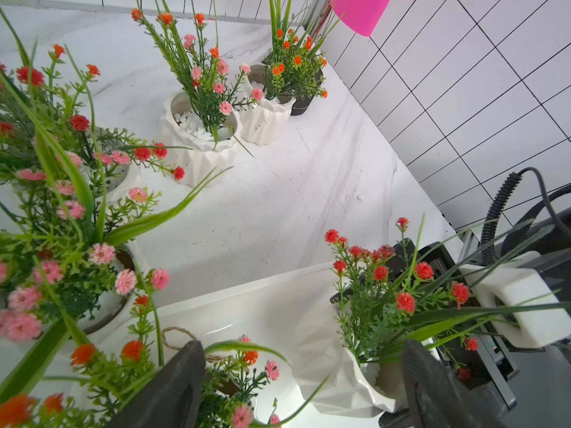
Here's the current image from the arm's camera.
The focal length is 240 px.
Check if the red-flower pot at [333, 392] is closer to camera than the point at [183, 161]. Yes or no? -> Yes.
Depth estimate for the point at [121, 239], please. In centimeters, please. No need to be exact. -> 15 cm.
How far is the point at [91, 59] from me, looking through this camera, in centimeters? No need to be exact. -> 33 cm.
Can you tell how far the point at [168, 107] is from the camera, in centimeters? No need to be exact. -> 26 cm.
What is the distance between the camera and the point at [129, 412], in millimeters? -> 66 mm.
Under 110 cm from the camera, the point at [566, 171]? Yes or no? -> Yes.
